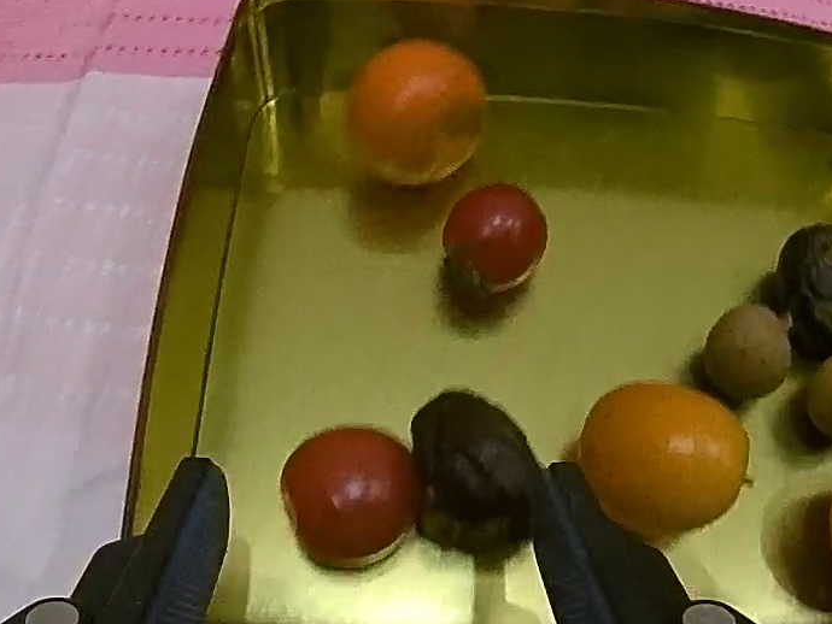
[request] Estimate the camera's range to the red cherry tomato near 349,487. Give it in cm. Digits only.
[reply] 14.7
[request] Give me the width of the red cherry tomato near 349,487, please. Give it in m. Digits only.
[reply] 0.028
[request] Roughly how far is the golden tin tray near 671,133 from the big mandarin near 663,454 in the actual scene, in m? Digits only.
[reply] 0.130
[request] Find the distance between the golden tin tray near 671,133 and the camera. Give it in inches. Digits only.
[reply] 9.3
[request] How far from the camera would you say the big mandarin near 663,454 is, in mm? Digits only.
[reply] 147
